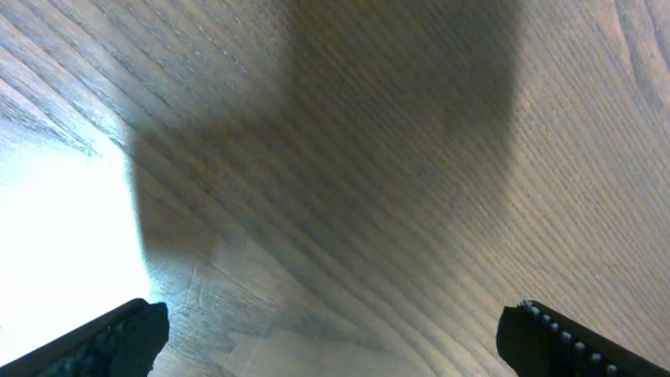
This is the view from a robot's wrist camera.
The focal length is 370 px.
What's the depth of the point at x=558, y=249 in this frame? 7.6 inches
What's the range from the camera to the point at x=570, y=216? 7.5 inches
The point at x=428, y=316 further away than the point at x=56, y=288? Yes
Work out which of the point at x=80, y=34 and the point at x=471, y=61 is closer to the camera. The point at x=80, y=34
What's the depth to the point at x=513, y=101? 6.5 inches
